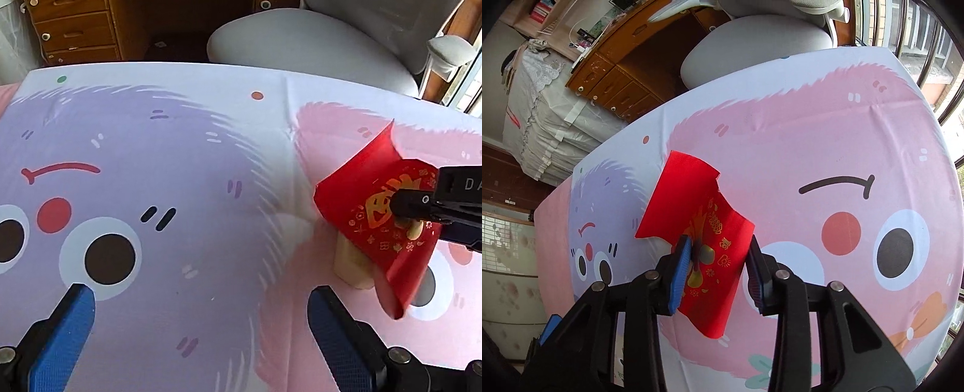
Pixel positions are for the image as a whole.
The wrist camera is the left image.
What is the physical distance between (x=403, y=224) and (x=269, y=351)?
12.0cm

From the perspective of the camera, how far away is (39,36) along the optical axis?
96.9 centimetres

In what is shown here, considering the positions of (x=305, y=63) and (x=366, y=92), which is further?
(x=305, y=63)

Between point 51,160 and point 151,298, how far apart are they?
6.37 inches

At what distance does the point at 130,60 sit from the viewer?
1189 mm

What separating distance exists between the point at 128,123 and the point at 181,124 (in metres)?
0.051

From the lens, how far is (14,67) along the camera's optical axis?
3.263 ft

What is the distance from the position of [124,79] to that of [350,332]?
0.325m

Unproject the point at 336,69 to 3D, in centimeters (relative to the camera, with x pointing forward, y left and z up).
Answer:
(65.5, -22.2, 28.1)

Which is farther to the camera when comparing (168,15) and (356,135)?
(168,15)

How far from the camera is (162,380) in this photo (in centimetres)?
17.5

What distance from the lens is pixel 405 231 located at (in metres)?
0.187

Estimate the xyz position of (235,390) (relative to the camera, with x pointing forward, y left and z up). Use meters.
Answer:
(0.176, 0.000, -0.123)

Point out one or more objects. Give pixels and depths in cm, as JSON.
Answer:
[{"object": "pale wooden block", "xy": [355, 266], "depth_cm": 20.7}, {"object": "cartoon tablecloth", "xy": [135, 143], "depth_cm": 26.9}]

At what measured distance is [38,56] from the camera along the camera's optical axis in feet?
3.616

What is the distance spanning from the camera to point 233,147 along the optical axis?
275 millimetres

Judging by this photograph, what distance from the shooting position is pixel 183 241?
0.227 meters

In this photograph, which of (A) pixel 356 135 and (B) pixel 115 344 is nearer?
(B) pixel 115 344
